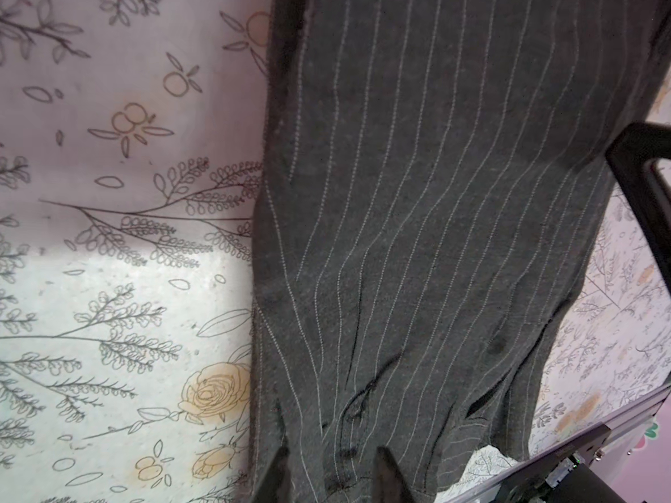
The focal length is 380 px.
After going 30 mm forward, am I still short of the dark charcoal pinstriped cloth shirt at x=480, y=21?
Yes.
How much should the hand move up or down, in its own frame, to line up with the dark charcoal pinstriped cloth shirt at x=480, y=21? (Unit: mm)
Moving 94 mm up aligns it.
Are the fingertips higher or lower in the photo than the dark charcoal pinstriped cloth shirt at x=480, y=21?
The fingertips are lower in the photo.
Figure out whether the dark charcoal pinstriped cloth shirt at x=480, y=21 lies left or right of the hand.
From what I can see, right.
